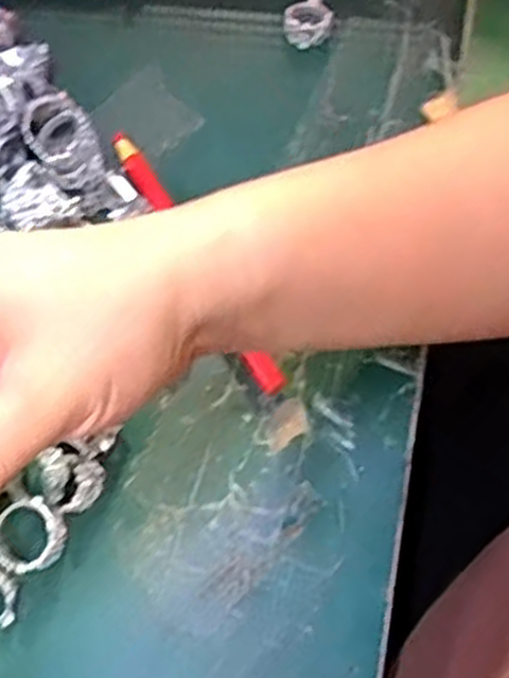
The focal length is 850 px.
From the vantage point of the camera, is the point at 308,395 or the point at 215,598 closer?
the point at 215,598

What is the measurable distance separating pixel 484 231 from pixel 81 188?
6.78 inches

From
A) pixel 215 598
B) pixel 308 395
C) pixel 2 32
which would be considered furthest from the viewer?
pixel 2 32

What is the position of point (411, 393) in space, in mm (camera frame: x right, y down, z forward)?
(62, 22, 338)

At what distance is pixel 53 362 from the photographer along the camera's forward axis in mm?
215

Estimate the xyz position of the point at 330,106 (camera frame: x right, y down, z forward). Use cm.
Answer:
(3.5, -10.8, 39.3)

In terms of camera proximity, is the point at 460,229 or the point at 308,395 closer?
the point at 460,229

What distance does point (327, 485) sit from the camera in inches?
12.70

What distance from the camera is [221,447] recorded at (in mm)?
329

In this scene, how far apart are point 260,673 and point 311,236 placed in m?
0.15

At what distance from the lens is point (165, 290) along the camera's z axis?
22.9 centimetres

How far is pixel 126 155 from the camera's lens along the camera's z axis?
0.38 m

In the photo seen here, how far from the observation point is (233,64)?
0.40m

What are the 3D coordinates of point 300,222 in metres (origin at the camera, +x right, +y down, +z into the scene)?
(0.014, -0.034, 0.251)

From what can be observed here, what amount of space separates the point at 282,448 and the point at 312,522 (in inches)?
1.19

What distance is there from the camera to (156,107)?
0.39 meters

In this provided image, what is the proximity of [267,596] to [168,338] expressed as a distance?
123mm

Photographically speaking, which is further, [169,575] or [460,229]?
[169,575]

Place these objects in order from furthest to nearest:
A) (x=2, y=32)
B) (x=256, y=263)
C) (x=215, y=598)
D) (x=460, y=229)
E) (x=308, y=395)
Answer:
(x=2, y=32) → (x=308, y=395) → (x=215, y=598) → (x=460, y=229) → (x=256, y=263)

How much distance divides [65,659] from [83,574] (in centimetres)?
3.0

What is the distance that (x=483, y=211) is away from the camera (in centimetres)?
27.5

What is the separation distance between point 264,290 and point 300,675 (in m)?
0.14

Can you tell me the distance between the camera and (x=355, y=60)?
0.40 metres
